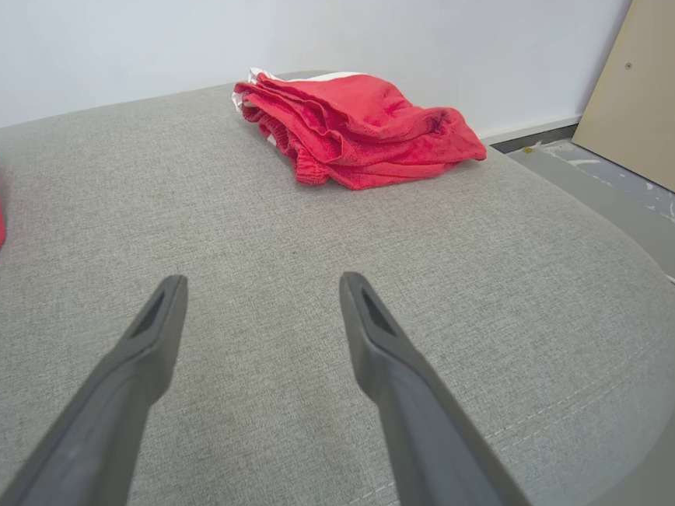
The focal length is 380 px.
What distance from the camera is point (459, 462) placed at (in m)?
0.06

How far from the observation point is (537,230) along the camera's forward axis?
269mm

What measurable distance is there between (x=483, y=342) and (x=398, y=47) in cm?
66.9

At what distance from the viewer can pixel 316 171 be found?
0.845 feet

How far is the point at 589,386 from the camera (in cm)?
20.1

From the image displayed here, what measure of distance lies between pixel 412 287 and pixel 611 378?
0.11 metres

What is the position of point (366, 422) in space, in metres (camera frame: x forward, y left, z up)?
(0.169, -0.013, -0.076)

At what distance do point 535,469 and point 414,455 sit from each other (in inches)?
5.84

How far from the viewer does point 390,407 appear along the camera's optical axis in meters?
0.08

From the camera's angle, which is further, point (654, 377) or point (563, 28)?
point (563, 28)

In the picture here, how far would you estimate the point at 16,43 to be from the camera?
0.45 meters

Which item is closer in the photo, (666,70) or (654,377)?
(654,377)

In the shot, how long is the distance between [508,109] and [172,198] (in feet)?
2.94

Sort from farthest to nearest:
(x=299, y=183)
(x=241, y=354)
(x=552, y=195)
(x=552, y=195)
(x=299, y=183)
(x=241, y=354)

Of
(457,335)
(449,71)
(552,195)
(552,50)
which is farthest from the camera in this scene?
(552,50)

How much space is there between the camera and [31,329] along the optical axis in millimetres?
170

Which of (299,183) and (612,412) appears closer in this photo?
(612,412)

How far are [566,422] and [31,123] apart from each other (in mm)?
510

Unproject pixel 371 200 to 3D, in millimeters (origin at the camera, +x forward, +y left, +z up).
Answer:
(269, -22, 36)

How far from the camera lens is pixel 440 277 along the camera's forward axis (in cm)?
22.8

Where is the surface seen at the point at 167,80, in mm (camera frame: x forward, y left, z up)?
(572, 266, 274)

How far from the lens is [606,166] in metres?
0.99

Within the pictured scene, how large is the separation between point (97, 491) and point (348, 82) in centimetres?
36.9
